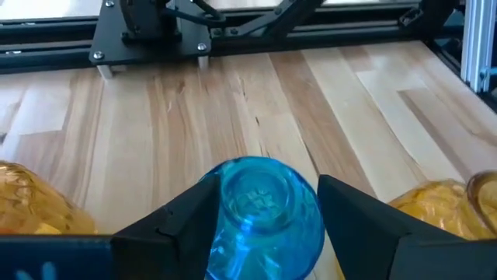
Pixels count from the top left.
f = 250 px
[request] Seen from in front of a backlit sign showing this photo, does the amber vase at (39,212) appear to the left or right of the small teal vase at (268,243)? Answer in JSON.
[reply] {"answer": "left"}
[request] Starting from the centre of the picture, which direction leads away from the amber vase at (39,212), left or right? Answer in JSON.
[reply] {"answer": "right"}
